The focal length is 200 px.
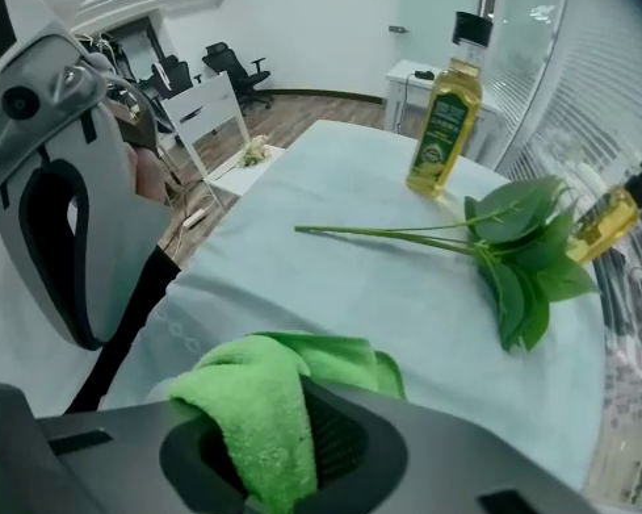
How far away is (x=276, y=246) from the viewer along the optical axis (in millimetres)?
212

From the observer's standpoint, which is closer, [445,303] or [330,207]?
[445,303]

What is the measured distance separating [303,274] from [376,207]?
0.414 ft

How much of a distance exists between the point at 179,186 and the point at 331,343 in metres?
2.29

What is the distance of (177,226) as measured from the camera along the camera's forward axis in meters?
1.44

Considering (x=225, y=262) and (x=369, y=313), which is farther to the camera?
(x=225, y=262)

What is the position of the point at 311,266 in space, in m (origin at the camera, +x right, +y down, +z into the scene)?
(-0.009, 0.009, 0.199)

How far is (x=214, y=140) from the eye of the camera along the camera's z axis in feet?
7.32

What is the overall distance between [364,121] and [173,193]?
2.29m

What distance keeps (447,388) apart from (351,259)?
14.9 centimetres

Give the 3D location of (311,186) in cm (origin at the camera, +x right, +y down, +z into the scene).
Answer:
(-1.1, -9.7, 26.6)

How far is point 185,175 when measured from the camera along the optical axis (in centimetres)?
183.8

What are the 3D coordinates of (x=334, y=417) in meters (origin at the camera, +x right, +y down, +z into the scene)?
(0.008, 0.065, 0.067)

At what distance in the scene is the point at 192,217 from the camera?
1.43 meters

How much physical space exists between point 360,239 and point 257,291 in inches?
4.75

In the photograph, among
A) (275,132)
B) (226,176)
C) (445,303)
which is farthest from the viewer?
(275,132)

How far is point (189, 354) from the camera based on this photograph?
146 millimetres

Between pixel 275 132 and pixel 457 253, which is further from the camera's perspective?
pixel 275 132

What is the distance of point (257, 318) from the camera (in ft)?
0.55

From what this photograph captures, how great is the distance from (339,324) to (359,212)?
135 mm

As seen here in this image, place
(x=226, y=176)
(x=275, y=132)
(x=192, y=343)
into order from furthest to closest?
1. (x=275, y=132)
2. (x=226, y=176)
3. (x=192, y=343)

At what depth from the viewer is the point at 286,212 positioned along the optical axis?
0.24m

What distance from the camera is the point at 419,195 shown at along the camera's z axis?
258 millimetres
